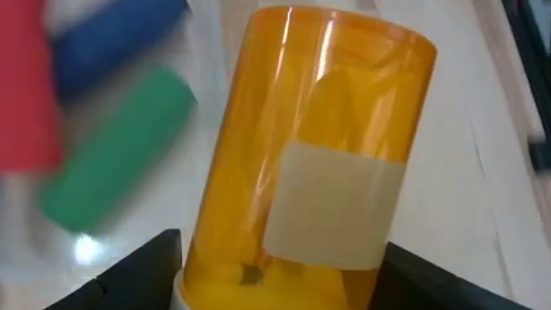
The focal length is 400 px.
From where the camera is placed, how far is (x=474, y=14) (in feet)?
1.066

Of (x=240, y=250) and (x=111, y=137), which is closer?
(x=240, y=250)

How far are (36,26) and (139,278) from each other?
0.179 meters

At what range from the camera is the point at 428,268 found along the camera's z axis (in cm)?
8.2

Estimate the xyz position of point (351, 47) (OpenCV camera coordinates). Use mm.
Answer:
(13, -18, 71)

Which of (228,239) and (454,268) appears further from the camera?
(454,268)

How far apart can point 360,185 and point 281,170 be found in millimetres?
14

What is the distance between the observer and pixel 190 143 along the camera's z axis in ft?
0.852

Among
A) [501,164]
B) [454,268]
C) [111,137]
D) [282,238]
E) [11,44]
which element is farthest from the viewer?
[501,164]

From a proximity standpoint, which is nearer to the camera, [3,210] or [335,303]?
[335,303]

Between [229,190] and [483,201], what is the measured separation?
0.254m

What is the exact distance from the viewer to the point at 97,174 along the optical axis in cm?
20.8

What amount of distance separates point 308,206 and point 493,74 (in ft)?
0.958

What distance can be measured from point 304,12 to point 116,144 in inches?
6.72

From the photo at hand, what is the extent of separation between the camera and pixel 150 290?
0.234 ft

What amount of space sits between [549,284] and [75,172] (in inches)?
11.81

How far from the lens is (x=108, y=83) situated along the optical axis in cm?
26.0

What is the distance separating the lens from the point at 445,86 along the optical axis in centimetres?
30.3

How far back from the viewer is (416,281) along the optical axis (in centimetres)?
7.6

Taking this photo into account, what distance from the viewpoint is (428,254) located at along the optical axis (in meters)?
0.264

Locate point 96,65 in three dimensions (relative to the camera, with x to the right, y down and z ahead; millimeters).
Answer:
(-108, -54, 232)

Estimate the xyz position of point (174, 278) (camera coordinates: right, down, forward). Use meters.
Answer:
(-0.024, 0.029, 0.090)

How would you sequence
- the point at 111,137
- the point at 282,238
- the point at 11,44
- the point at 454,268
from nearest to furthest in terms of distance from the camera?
the point at 282,238
the point at 11,44
the point at 111,137
the point at 454,268
